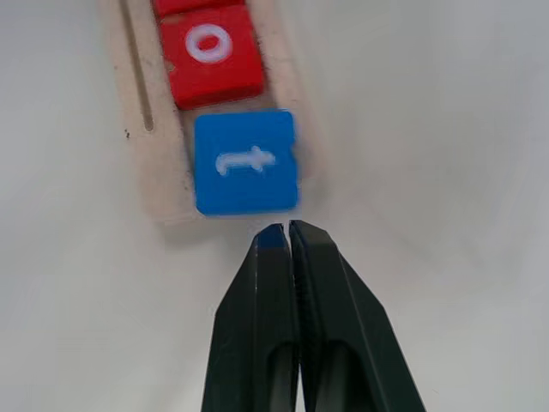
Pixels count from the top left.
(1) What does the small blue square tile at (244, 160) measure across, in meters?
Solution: 0.031 meters.
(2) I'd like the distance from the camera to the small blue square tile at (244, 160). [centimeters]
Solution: 10.5 centimeters.
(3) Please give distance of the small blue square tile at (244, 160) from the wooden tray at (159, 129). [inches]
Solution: 1.4 inches.
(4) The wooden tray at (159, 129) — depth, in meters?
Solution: 0.117 meters.
